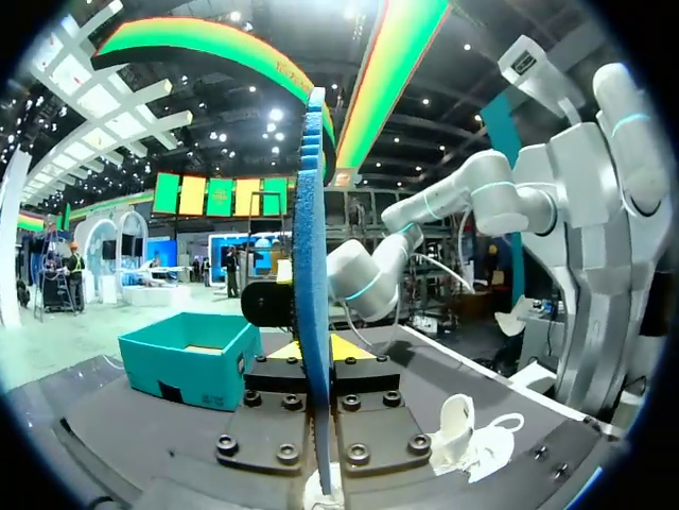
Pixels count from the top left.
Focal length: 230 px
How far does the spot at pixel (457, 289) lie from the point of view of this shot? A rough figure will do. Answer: approximately 108 in
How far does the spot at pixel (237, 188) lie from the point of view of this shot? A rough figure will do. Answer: approximately 251 in
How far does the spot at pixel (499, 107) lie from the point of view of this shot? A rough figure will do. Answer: approximately 59 in
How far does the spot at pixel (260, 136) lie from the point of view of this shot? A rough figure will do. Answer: approximately 200 in
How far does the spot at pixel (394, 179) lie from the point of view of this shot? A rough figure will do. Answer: approximately 266 in
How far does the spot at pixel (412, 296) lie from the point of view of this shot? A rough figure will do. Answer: approximately 98 in
